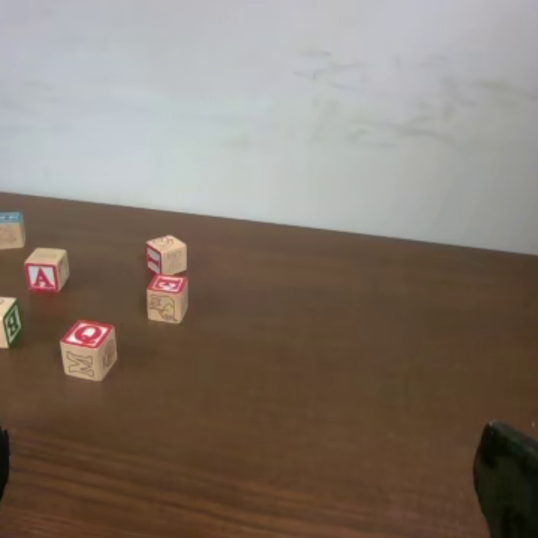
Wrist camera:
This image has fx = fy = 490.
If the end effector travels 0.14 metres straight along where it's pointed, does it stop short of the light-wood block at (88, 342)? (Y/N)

Y

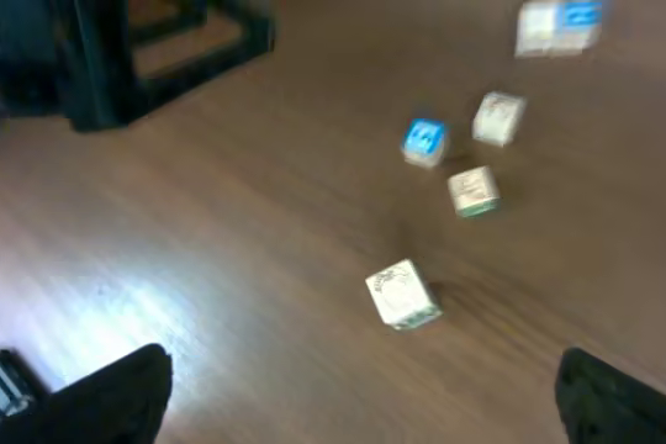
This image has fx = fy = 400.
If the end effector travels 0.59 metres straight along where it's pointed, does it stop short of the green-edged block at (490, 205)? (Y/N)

N

